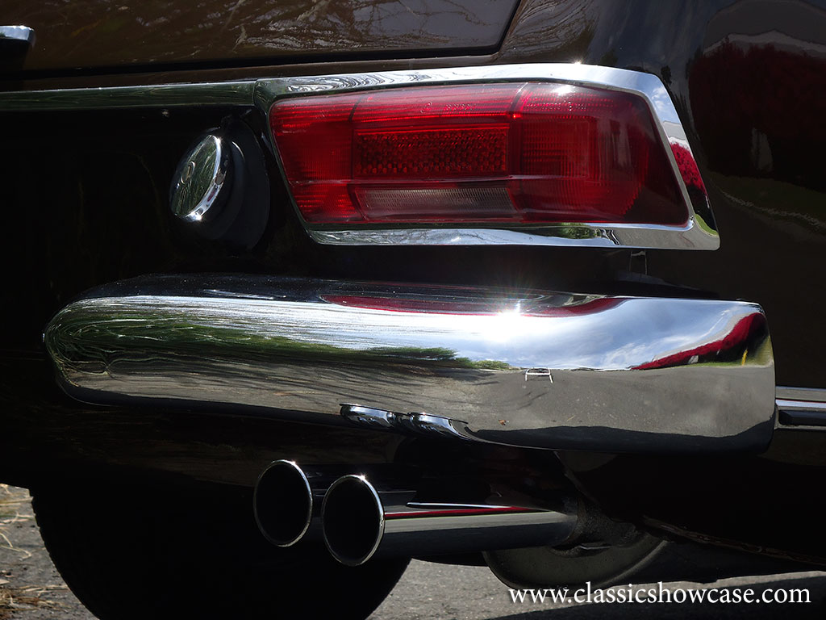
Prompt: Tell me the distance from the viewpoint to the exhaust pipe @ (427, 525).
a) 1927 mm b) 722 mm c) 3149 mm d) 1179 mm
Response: d) 1179 mm

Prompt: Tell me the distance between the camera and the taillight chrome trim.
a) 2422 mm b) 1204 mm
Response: b) 1204 mm

